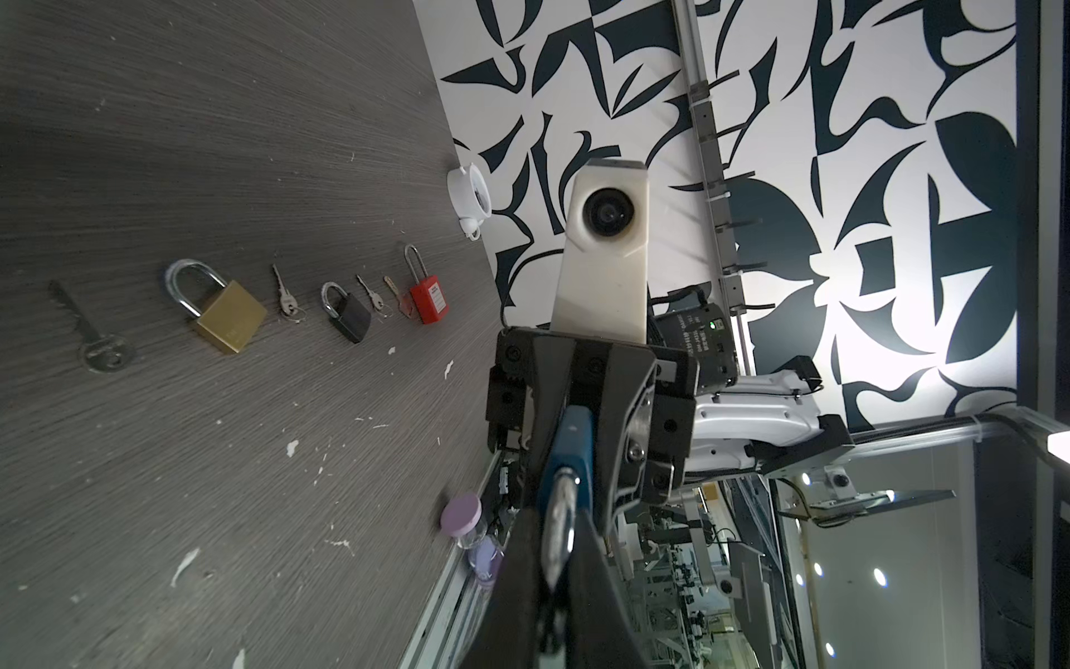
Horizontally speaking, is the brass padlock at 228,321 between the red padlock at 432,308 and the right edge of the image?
no
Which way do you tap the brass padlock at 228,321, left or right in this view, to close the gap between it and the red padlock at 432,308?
right
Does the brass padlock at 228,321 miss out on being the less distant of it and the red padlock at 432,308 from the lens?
no
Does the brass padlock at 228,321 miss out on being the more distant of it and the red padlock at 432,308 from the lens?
yes
